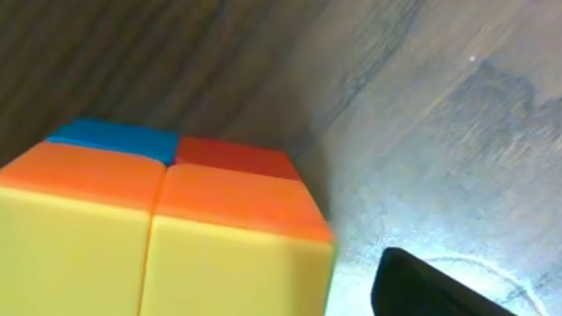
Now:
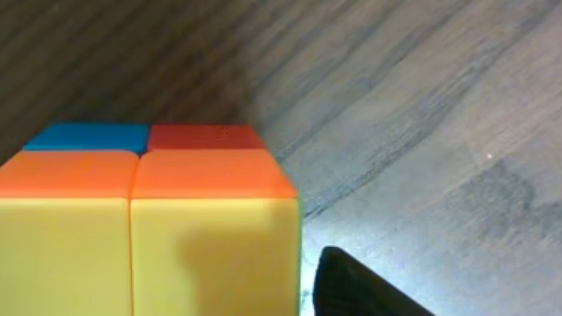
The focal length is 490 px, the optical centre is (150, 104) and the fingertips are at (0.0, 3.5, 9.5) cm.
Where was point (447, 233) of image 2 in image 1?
[443, 153]
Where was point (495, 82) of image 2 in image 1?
out of view
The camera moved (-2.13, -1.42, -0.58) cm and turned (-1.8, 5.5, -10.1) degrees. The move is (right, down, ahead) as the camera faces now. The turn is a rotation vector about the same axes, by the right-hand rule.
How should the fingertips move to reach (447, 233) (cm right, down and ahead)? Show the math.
Match in image 1: (443, 153)
Lens distortion: small
Without the rotation = (443, 153) rotated by (1.8, -5.5, 10.1) degrees = (371, 179)
Disparity in x = 371 - 447 = -76 px
Pixels from centre = 371 - 150 = 221 px
Depth = (focal length · move right - pixels from centre · move ahead) / disparity = (490 · (-2.13) - 221 · (-0.58)) / (-76) = (-1043.7 - (-128.18)) / (-76) = -915.52 / (-76) = 12.0 cm
Right of the camera = (x - centre x) · depth / focal length = (447 - 150) · 12.0 / 490 = 7.3 cm
Down from the camera = (y - centre y) · depth / focal length = (233 - 104) · 12.0 / 490 = 3.2 cm
From the fingertips = (right, down, depth) - fingertips = (7.3, 3.2, 12.0) - (0.0, 3.5, 9.5) = (7.3, -0.3, 2.5) cm
Is that point where the fingertips would close? no
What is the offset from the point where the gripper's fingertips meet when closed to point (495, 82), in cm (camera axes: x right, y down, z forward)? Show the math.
Match in image 1: out of view, so can't triangulate
Estimated depth ≈ 11.3 cm
Right of the camera = (x - centre x) · depth / focal length = (495 - 150) · 11.3 / 490 = 8.0 cm
Down from the camera = (y - centre y) · depth / focal length = (82 - 104) · 11.3 / 490 = -0.5 cm
From the fingertips = (right, down, depth) - fingertips = (8.0, -0.5, 11.3) - (0.0, 3.5, 9.5) = (8.0, -4.0, 1.8) cm
Is that point where the fingertips would close? no
